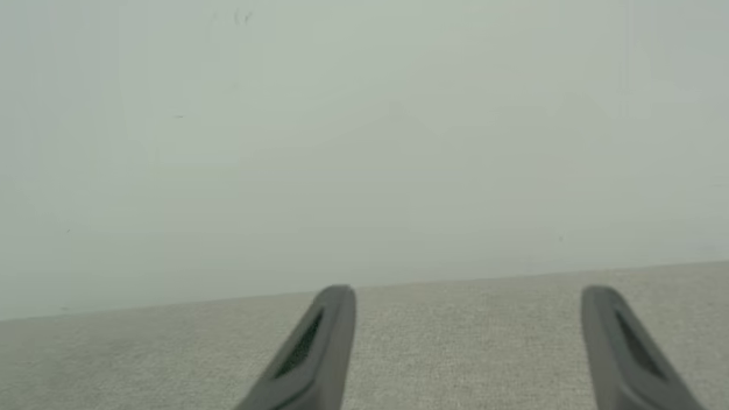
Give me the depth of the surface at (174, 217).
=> About 0.752 m.
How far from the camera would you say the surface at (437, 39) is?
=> About 0.601 m.
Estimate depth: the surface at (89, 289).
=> I'd say 0.826 m.
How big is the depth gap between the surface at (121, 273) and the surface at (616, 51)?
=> About 0.247 m further away.
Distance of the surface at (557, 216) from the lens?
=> It's 0.617 m away.
